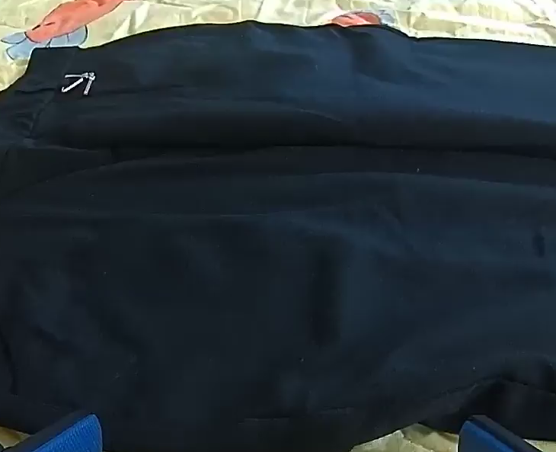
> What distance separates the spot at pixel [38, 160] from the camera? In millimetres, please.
303mm.
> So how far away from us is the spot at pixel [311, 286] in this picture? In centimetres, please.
23.0cm.
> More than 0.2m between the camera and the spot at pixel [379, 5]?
Yep.
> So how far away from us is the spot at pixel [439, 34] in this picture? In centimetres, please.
43.1cm.
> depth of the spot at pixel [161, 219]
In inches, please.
10.5in.
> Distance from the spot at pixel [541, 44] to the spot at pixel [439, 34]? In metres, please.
0.087m.
